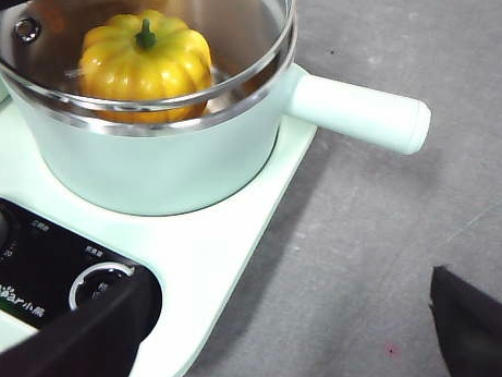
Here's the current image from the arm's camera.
Swinging the camera left or right would put the lid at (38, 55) closer to the centre of view. Which is it?
[A] left
[B] right
A

If the gripper swept sideways toward the lid, which of its sides, right or left, would the gripper reach last, as seen from the camera?
[A] right
[B] left
B

